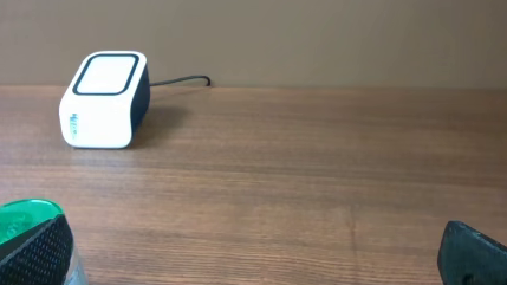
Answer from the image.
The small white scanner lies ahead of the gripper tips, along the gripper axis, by 357 millimetres.
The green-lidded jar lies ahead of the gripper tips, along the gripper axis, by 123 millimetres.
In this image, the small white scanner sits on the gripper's left.
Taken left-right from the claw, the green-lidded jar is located 159 millimetres to the left.
